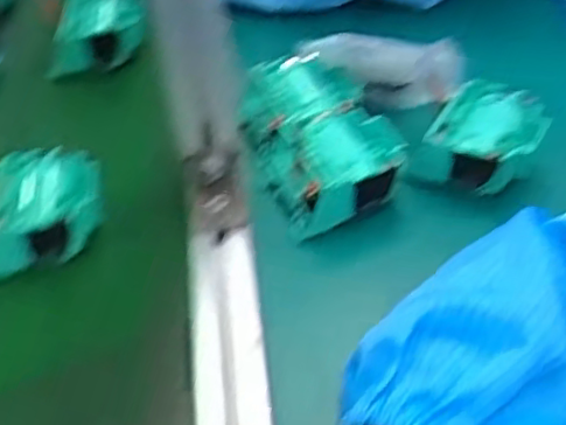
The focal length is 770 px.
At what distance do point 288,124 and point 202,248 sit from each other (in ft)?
0.327

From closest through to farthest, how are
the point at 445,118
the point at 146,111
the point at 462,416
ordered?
1. the point at 462,416
2. the point at 445,118
3. the point at 146,111

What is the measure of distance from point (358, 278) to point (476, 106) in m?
0.145

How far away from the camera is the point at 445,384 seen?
0.335m

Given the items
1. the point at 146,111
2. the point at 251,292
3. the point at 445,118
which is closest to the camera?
the point at 251,292

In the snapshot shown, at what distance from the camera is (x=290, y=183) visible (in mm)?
505

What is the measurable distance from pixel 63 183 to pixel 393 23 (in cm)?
35.2

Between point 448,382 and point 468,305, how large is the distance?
0.127 feet

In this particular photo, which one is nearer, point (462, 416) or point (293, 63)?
point (462, 416)

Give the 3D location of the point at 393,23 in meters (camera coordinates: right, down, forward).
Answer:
(0.101, -0.172, 0.699)

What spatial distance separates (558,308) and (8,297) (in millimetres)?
330

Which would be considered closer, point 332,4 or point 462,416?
point 462,416

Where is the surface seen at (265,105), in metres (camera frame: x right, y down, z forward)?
(-0.013, -0.078, 0.557)

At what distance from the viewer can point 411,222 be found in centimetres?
50.1

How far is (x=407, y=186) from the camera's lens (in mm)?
512

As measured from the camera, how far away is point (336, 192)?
466 mm

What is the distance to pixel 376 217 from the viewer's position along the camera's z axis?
0.495m

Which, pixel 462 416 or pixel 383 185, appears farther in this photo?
pixel 383 185

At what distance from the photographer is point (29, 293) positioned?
489 mm

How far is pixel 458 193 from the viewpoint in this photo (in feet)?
1.654

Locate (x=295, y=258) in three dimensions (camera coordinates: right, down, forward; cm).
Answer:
(0.8, 2.9, 48.5)

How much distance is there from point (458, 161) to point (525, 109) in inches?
2.74

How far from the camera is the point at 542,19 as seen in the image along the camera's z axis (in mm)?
721
